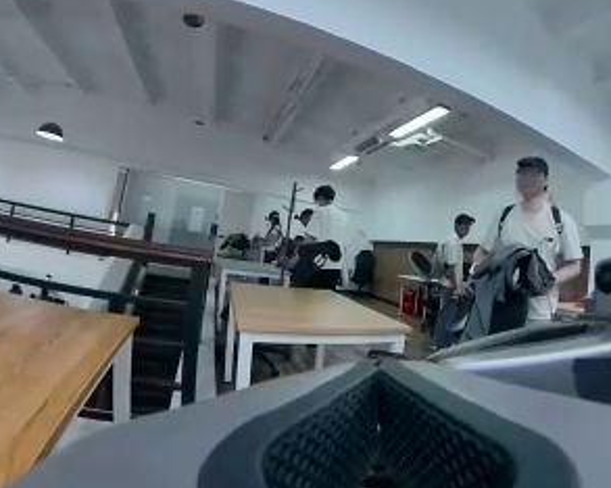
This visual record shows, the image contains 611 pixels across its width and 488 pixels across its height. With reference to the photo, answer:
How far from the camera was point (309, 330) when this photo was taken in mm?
1298

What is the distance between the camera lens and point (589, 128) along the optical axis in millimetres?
2064

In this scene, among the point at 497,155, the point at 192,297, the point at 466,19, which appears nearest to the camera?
the point at 192,297

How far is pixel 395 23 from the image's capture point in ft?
4.841

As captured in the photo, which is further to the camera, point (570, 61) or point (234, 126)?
point (234, 126)

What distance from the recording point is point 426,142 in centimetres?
426.2

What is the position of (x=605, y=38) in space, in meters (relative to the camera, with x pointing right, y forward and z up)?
(2.723, 1.728, 1.935)

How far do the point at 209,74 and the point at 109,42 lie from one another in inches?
65.46

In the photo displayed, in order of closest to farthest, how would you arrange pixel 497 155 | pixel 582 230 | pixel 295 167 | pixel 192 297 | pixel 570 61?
pixel 192 297 → pixel 570 61 → pixel 582 230 → pixel 497 155 → pixel 295 167

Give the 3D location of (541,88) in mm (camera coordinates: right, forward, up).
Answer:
(1814, 1849, 1231)

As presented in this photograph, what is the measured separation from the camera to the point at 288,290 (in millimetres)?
2223

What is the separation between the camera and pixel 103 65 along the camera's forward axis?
4.756 meters

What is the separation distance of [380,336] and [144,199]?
6417 millimetres

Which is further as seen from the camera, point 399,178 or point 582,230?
point 399,178

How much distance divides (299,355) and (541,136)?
277.5 cm

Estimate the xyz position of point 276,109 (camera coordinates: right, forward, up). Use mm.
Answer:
(-605, 5633, 2488)

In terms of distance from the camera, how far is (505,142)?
3.649m

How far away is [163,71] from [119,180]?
248.0 cm

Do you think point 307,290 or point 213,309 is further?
point 213,309

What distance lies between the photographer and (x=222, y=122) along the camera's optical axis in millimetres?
6323

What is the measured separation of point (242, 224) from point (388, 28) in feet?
19.009

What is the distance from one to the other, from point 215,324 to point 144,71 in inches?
177.60

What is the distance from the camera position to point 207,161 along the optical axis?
6.302 meters
